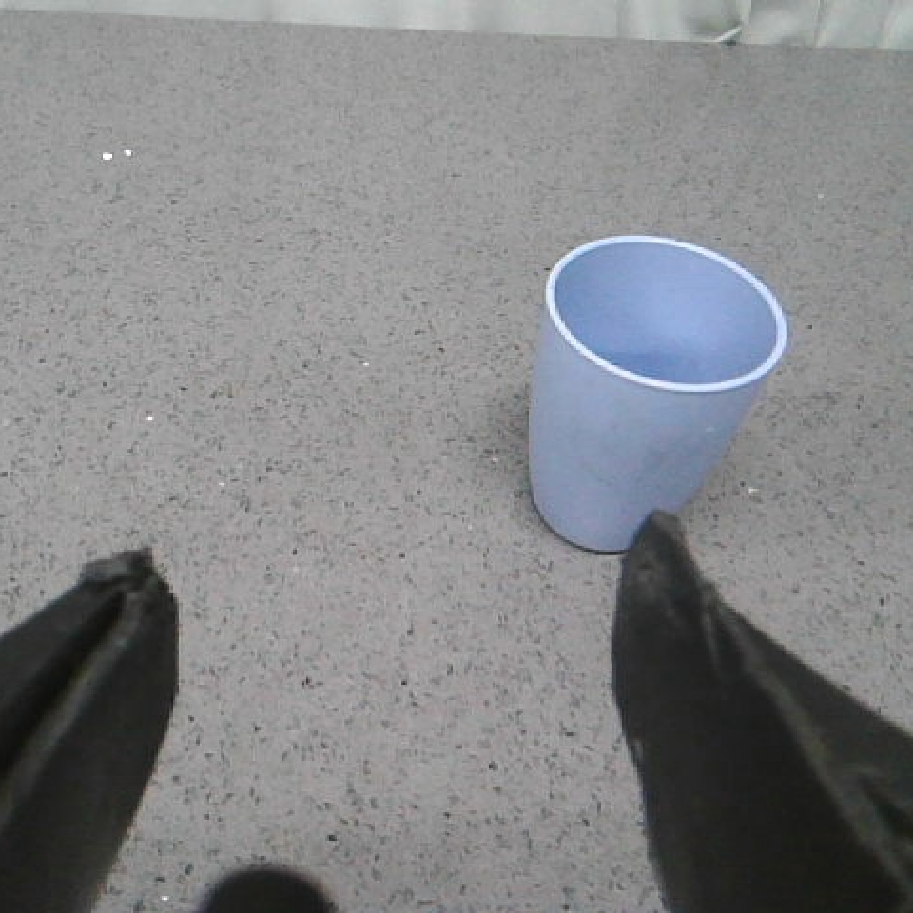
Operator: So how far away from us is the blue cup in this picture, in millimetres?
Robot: Roughly 358 millimetres
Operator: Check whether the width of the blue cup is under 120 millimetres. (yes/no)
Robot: Yes
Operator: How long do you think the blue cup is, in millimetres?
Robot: Roughly 118 millimetres
